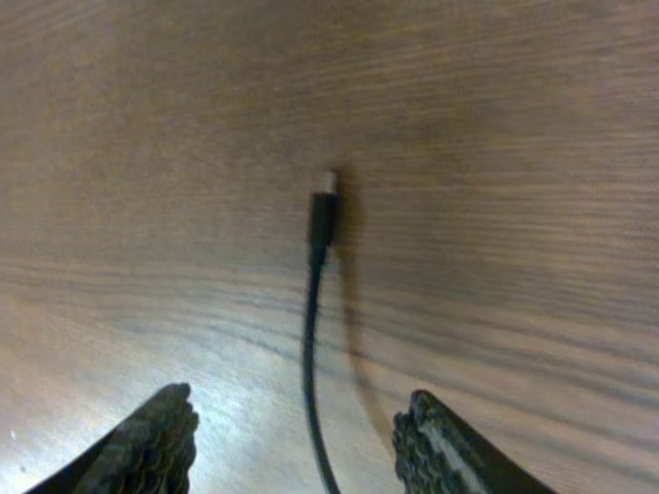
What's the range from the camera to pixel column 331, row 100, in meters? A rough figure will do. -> Approximately 0.15 meters.
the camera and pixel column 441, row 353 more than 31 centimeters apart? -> No.
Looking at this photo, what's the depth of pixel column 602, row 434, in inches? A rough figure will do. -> Approximately 5 inches.
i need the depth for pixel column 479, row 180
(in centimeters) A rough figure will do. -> Approximately 13 centimeters.
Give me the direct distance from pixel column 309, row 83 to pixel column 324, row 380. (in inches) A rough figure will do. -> Approximately 4 inches.
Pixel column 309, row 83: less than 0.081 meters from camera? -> No.
